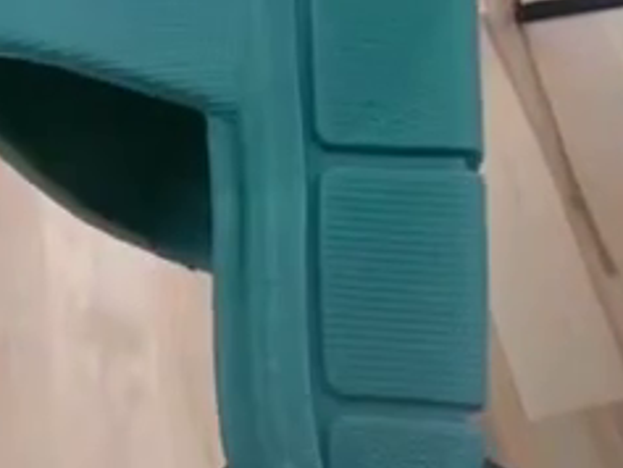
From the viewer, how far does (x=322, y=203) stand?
0.09m

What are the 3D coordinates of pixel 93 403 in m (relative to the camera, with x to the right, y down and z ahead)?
(-0.093, 0.072, 0.353)

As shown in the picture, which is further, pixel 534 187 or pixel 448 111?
pixel 534 187

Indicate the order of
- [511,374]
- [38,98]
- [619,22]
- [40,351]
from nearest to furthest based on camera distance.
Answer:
[38,98], [511,374], [40,351], [619,22]

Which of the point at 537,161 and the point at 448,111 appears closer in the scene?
the point at 448,111

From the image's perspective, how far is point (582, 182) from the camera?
37.4 centimetres

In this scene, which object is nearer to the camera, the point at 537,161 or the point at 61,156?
the point at 61,156

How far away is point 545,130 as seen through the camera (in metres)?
0.39

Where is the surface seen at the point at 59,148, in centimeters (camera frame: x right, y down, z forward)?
(-3.7, -1.2, 12.6)

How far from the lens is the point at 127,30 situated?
3.63 inches

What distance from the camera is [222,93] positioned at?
0.09m

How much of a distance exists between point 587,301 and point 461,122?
27.4cm

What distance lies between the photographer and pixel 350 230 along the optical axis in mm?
88

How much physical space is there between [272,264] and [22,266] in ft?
1.10

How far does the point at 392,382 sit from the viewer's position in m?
0.09

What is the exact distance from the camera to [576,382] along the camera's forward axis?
1.072ft

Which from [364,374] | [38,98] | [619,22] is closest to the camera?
[364,374]

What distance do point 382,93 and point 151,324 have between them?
0.963 feet

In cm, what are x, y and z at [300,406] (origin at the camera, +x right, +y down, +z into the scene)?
(-0.1, 1.7, 8.4)

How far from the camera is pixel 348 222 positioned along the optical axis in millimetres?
88

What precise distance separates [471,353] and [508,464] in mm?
247

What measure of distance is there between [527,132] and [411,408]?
325mm

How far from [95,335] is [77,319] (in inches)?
0.50
